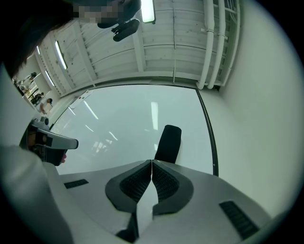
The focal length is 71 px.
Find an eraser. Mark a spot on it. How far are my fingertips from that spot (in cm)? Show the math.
Where the fingertips would meet: at (147, 157), depth ≈ 10.7 cm
Eraser: at (168, 143), depth ≈ 17.8 cm
Forward = object depth − fingertip depth = 17.8 − 10.7 = 7.1 cm
Right of the fingertips ≈ 5.1 cm
Down from the fingertips ≈ -0.2 cm
Straight-line distance = √(forward² + right² + down²) = √(7.1² + 5.1² + (-0.2)²) = 8.7 cm
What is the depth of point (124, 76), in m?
1.456
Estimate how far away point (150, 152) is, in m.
0.195
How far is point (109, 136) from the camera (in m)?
0.238
